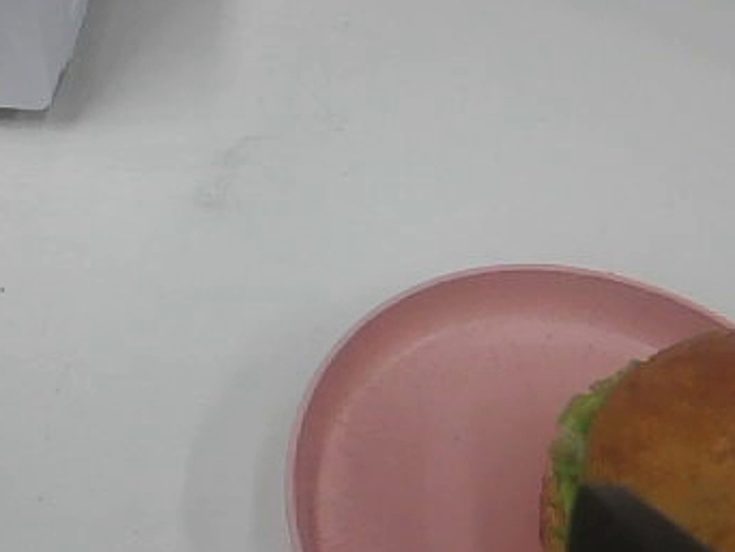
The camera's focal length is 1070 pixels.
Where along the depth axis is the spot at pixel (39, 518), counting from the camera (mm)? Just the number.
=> 384
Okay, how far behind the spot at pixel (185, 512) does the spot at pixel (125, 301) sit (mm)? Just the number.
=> 65
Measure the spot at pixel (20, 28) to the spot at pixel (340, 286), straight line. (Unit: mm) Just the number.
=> 187
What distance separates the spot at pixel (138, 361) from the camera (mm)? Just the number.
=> 436
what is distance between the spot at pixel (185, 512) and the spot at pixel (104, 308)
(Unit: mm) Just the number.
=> 106
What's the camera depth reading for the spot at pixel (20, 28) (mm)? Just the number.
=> 476
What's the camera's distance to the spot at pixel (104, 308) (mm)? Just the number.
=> 453
